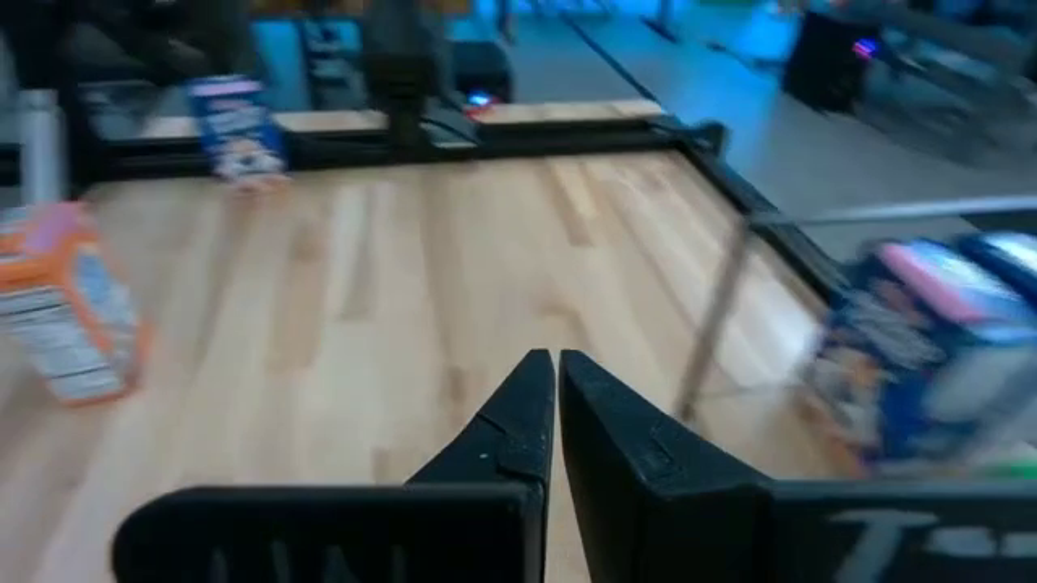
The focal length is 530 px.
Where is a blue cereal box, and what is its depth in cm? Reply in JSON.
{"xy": [238, 135], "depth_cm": 55.0}
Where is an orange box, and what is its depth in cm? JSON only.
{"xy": [70, 321], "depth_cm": 32.8}
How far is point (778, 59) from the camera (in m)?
3.826
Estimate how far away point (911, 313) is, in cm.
24.2
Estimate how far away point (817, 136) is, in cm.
299.1
